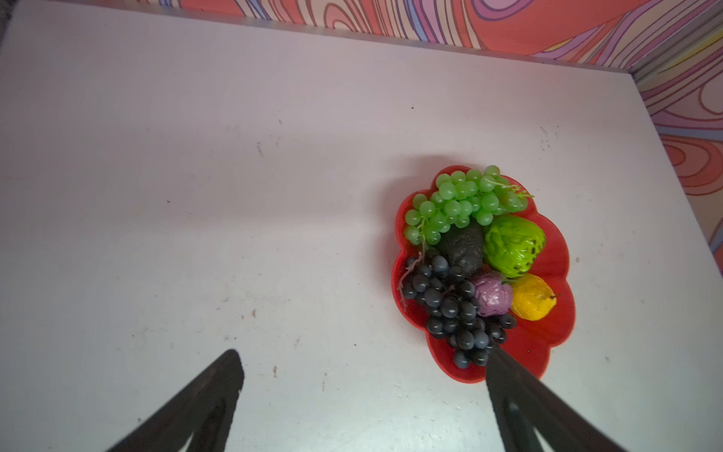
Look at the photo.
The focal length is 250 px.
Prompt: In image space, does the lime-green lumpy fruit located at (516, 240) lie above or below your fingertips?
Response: In the photo, the lime-green lumpy fruit located at (516, 240) is above the fingertips.

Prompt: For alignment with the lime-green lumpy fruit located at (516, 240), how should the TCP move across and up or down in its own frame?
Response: To center the lime-green lumpy fruit located at (516, 240) on the tool axis, the gripper moves 18.9 centimetres right and 7.0 centimetres down.

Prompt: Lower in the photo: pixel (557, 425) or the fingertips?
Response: In the photo, pixel (557, 425) appears lower than the fingertips.

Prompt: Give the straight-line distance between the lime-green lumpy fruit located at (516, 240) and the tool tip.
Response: 28.6 centimetres from the fingertips.

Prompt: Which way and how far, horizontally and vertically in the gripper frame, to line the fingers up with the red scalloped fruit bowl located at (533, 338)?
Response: It's 21.7 centimetres right and 17.8 centimetres down in the gripper's frame.

